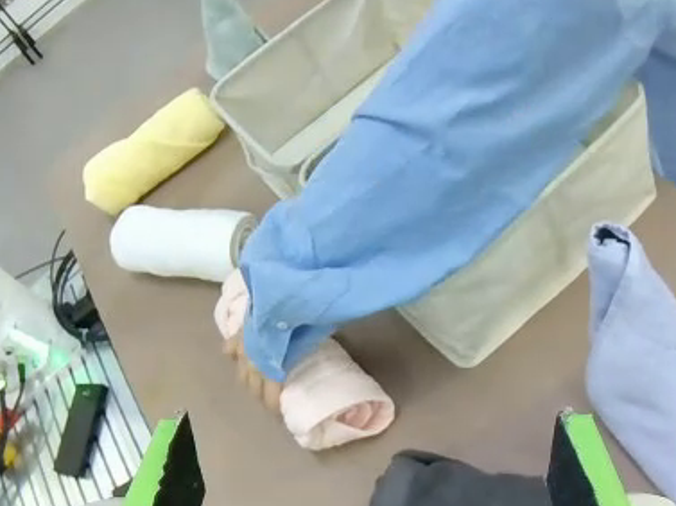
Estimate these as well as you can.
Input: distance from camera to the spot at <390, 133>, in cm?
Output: That's 41.2 cm.
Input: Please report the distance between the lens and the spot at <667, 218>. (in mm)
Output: Roughly 602 mm.
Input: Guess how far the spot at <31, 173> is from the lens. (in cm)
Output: I'd estimate 292.1 cm.
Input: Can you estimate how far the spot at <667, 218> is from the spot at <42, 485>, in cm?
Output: roughly 94.7 cm
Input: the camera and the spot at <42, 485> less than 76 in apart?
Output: yes
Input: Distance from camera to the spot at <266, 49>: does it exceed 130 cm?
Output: no
